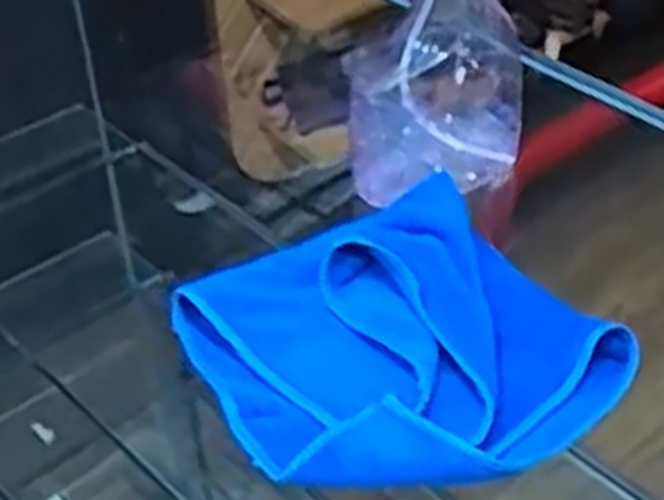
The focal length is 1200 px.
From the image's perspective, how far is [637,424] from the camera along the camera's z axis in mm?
2093

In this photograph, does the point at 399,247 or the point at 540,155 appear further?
the point at 540,155

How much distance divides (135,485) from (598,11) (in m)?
1.43

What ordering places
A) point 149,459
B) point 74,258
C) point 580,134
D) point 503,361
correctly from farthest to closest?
point 580,134 > point 149,459 > point 74,258 > point 503,361

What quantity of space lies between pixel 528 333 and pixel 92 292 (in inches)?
39.58

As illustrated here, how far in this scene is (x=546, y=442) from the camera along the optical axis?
53.1 centimetres

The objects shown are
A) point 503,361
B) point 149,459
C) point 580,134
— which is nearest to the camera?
point 503,361

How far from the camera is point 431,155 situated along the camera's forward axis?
0.69 meters

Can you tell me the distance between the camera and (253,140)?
7.312 feet

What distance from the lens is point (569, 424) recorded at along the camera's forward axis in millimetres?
536

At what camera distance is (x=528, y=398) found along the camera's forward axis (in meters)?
0.54

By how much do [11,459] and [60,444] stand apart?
6.7 centimetres

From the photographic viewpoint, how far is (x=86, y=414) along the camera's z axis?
4.903ft

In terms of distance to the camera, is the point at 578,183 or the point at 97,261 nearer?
the point at 97,261

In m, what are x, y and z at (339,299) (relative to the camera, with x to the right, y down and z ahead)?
(0.004, 0.025, 0.599)

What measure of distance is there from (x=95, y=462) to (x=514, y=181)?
1.07 m

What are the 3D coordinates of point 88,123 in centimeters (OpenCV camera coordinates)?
(-27.3, -14.2, 136.2)

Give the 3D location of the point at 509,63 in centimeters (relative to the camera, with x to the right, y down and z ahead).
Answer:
(9.8, -10.3, 66.1)

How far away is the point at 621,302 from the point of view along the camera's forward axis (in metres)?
2.30

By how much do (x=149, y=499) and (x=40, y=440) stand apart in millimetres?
288

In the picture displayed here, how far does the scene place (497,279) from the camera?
594mm

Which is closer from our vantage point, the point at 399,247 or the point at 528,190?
the point at 399,247

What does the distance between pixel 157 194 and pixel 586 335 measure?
1369mm
